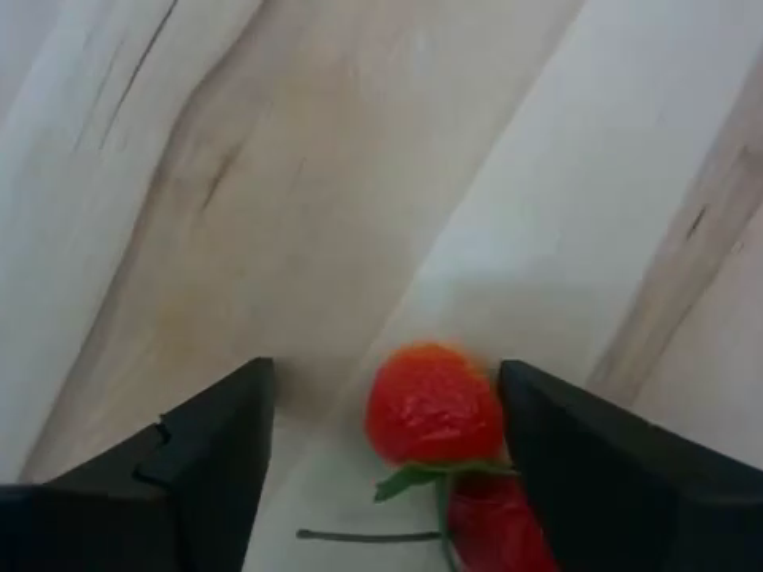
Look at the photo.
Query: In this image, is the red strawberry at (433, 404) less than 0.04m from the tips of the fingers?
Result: Yes
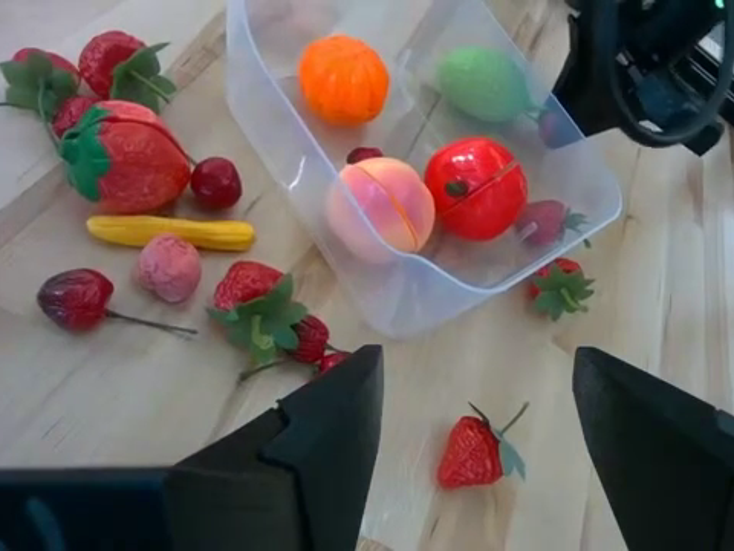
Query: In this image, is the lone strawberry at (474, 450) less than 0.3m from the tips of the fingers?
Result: Yes
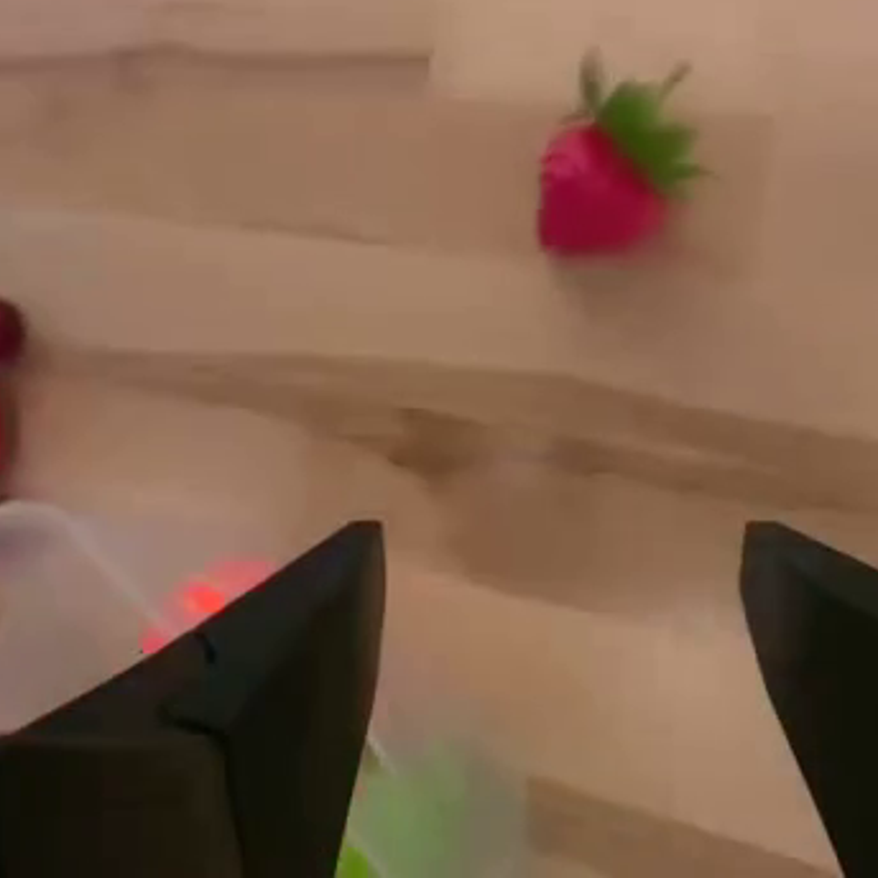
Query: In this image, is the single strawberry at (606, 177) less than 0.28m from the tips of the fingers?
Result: Yes
